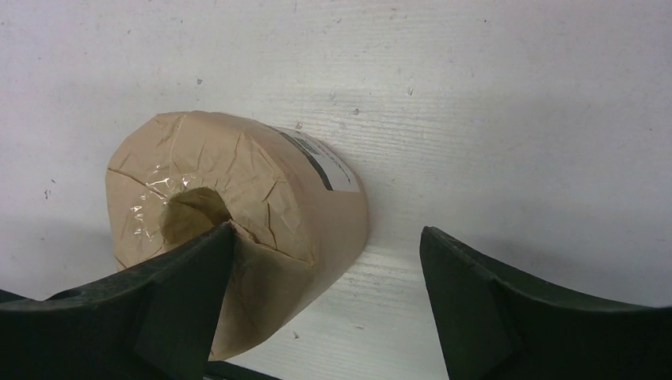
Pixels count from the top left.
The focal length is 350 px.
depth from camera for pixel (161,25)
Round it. ~28 cm
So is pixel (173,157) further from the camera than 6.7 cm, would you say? yes
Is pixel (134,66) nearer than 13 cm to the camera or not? no
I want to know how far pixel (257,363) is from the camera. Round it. ~27 cm
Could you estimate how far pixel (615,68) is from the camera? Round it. ~19 cm
